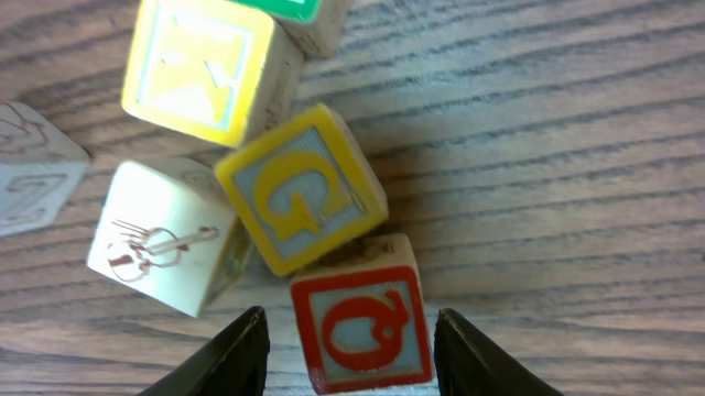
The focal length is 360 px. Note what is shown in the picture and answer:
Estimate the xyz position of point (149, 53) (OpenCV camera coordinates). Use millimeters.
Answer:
(-45, -32, 80)

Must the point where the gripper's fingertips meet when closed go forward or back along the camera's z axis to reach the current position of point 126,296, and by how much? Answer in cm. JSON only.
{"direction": "forward", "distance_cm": 2.7}

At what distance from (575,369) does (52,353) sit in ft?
0.587

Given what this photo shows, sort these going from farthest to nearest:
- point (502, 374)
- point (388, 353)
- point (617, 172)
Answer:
point (617, 172) → point (388, 353) → point (502, 374)

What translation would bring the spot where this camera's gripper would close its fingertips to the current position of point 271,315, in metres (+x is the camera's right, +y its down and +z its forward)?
(-0.025, 0.005, 0.023)

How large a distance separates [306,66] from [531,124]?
0.068 metres

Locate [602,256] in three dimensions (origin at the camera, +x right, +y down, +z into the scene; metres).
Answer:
(0.076, 0.018, 0.107)

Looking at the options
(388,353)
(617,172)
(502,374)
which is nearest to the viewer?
(502,374)

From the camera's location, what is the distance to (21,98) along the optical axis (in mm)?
116

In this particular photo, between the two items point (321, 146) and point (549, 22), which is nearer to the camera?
point (321, 146)

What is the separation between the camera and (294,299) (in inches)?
3.22

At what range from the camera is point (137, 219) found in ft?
0.279

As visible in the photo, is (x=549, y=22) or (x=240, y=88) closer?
(x=240, y=88)

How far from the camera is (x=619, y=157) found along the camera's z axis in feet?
0.338

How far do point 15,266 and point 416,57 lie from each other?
153 millimetres

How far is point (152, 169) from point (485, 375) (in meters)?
0.083

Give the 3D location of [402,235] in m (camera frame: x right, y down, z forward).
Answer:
(0.016, 0.012, 0.107)

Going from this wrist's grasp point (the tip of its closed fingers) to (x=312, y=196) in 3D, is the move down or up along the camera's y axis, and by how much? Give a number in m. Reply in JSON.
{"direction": "up", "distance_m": 0.035}

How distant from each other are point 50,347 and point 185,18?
0.127 meters

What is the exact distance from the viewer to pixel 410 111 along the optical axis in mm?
106

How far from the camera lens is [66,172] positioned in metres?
0.108

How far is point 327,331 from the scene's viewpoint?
81mm

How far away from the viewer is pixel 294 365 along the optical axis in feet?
0.392

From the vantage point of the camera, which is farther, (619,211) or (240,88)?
(619,211)

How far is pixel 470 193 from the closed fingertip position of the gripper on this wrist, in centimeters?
5.3

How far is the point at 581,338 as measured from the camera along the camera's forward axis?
110mm
